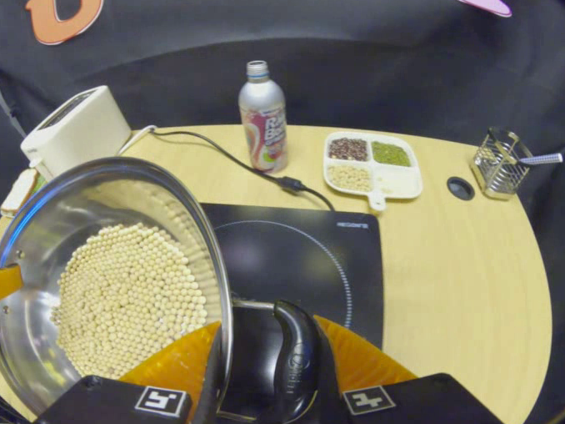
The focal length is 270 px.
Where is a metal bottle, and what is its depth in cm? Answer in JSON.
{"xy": [263, 116], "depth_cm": 33.9}
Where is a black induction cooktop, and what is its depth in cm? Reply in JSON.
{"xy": [302, 263], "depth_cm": 27.4}
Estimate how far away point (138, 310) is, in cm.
19.4
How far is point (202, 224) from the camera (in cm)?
14.8
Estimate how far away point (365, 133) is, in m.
0.454
